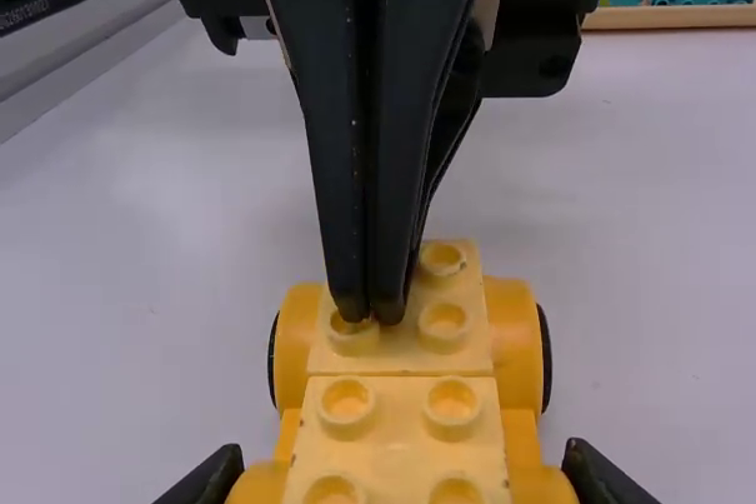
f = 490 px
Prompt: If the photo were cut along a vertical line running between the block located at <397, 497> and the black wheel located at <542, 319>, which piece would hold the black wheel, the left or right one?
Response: right

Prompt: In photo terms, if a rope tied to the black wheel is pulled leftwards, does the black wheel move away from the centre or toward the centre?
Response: toward the centre

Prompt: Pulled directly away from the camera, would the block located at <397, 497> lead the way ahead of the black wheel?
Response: no

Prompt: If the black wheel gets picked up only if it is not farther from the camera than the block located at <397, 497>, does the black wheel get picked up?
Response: no

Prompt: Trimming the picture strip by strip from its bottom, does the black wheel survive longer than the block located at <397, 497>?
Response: yes

